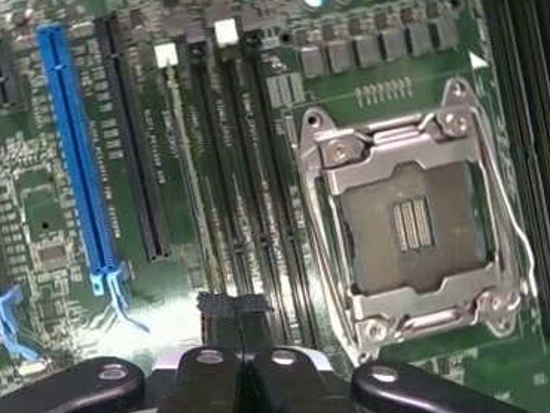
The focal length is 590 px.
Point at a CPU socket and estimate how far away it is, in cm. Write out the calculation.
Pixel: (413, 225)
Opposite edges: (394, 119), (436, 332)
Apparent size = √((436 - 394)² + (332 - 119)²) = 217 px
Real size ≈ 8.3 cm
Distance = focal length × real size / apparent size = 590 × 8.3 / 217 = 22.6 cm
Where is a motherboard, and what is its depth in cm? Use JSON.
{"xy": [311, 83], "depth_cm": 22.0}
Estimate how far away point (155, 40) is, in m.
0.217
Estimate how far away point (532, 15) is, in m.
0.221
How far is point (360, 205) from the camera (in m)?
0.220
